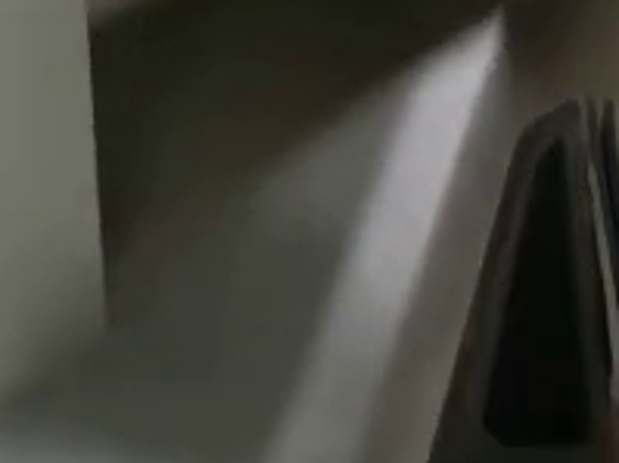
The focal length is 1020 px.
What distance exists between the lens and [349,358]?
0.808 meters

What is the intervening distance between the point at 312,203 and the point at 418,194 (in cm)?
9.1

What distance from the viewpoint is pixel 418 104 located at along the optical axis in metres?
0.915

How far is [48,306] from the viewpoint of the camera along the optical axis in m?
0.635

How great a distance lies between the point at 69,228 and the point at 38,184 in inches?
2.93

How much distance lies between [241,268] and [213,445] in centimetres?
14.1

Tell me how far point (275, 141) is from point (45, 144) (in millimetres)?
277

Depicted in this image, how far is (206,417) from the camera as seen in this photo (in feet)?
2.528

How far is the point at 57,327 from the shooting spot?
2.191ft

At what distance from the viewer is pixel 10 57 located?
0.404 m

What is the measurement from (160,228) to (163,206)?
0.049 ft

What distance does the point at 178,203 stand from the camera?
0.705 metres

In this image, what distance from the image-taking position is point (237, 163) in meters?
0.726

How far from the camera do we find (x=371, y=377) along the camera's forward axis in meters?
0.806

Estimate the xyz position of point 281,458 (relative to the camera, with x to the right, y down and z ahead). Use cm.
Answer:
(-1.7, 16.5, 77.0)

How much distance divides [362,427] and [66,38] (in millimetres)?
454

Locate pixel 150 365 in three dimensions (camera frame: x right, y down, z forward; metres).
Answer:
(-0.110, 0.096, 0.782)

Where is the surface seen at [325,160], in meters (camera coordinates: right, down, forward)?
(0.016, -0.062, 0.875)
